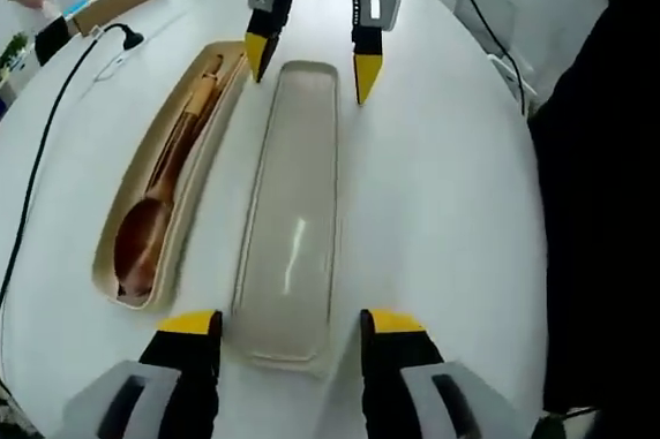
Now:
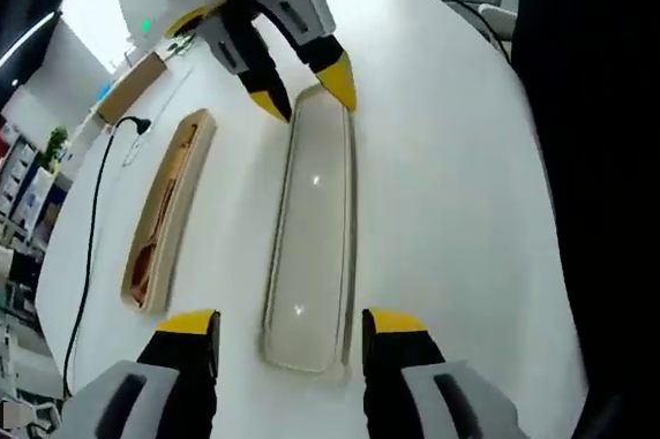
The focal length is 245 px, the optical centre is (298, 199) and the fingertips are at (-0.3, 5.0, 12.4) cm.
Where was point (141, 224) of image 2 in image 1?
[134, 163]
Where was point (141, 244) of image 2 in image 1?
[134, 193]
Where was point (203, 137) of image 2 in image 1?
[240, 75]
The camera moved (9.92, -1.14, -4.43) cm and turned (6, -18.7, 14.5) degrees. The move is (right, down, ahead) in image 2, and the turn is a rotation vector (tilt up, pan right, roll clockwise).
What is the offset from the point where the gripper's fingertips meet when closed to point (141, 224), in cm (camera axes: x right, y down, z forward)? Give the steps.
Match in image 1: (134, 163)
Lens distortion: too large to triangulate
Depth by eye ≈ 21.4 cm
Right of the camera ≈ -16.2 cm
Down from the camera ≈ 2.6 cm
From the fingertips = (right, down, depth) - fingertips = (-16.2, 2.6, 21.4) - (-0.3, 5.0, 12.4) = (-15.9, -2.4, 9.0) cm
Would the fingertips close on that exact spot? no
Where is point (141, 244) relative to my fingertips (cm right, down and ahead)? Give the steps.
Match in image 1: (134, 193)
Lens distortion: too large to triangulate
Depth by eye ≈ 20.5 cm
Right of the camera ≈ -15.7 cm
Down from the camera ≈ 4.6 cm
From the fingertips = (right, down, depth) - fingertips = (-15.7, 4.6, 20.5) - (-0.3, 5.0, 12.4) = (-15.4, -0.4, 8.1) cm
Would the fingertips close on that exact spot? no
